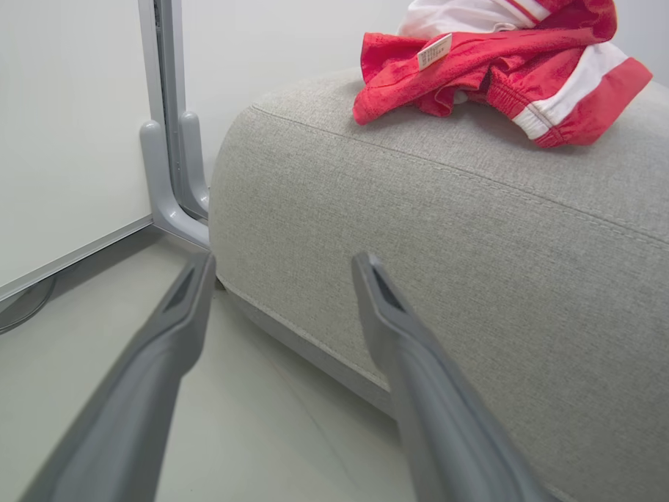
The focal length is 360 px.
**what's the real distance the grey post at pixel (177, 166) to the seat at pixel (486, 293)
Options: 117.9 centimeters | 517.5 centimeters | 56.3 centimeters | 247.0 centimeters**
56.3 centimeters

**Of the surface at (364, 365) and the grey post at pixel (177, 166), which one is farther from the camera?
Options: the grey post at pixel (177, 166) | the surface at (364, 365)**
the grey post at pixel (177, 166)

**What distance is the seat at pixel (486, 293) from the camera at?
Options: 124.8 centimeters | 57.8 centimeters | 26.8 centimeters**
26.8 centimeters

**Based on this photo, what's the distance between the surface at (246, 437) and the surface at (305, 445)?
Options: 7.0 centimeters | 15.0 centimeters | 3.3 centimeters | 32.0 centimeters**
7.0 centimeters

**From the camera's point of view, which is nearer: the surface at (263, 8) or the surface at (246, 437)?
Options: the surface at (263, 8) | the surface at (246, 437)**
the surface at (246, 437)

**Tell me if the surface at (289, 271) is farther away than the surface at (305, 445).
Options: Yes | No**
No

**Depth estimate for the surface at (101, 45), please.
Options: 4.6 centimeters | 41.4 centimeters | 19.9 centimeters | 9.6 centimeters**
41.4 centimeters

